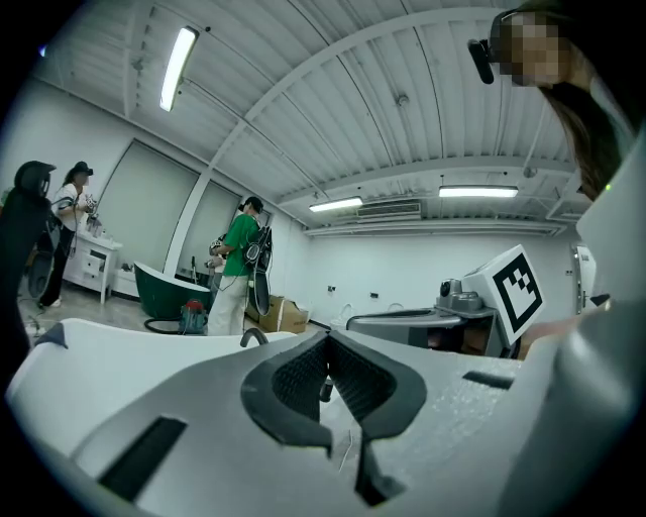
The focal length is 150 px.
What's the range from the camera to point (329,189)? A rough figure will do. 9 feet.
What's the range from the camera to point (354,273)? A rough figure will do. 12 feet.
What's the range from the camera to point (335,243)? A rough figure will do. 14 feet.
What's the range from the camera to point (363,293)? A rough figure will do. 11 feet.
